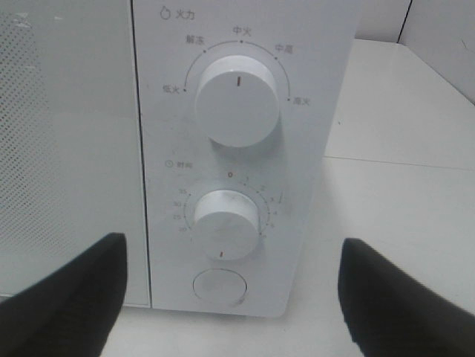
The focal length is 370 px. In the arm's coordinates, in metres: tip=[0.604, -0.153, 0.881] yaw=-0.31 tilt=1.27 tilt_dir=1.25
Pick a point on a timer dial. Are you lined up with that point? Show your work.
Timer dial: pixel (226, 218)
Spot straight below the gripper: below the picture
Offset right in the picture ≈ -0.003 m
Offset up in the picture ≈ 0.058 m
Picture right, in the arm's axes = (cos(yaw), sin(yaw)) = (cos(-0.31), sin(-0.31)) = (0.952, -0.305)
Picture up, in the arm's axes = (-sin(yaw), cos(yaw)) = (0.305, 0.952)
Move = offset right * picture right + offset up * picture up = -0.003 * (0.952, -0.305) + 0.058 * (0.305, 0.952) = (0.015, 0.056) m
Target = tip + move = (0.604, -0.153) + (0.015, 0.056) = (0.619, -0.097) m
Distance to move = sqrt(0.015^2 + 0.056^2) = 0.058 m
Lined up (within 0.02 m)? 0.058 >= 0.02, so no
